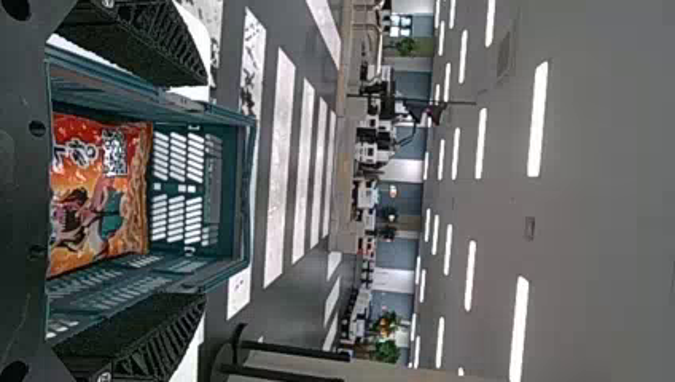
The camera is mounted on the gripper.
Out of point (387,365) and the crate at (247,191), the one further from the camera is point (387,365).
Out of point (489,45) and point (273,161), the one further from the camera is point (489,45).
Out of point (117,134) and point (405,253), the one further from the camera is point (405,253).
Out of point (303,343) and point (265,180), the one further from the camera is point (303,343).
